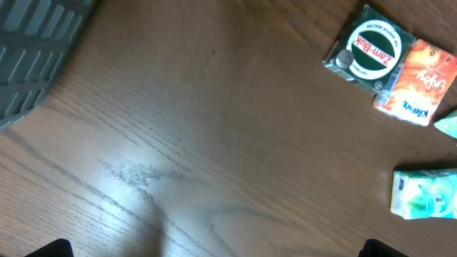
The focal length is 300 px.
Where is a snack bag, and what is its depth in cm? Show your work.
Location: (408, 101)
Edges: (397, 70), (441, 96)
Size in pixels = √((441 - 397)² + (96 - 70)²) = 51 px
Physical size ≈ 5.1 cm
Depth = focal length · physical size / size in pixels = 300 · 5.1 / 51 = 30.0 cm
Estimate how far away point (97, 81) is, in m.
0.308
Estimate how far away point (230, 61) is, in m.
0.308
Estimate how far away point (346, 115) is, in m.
0.325
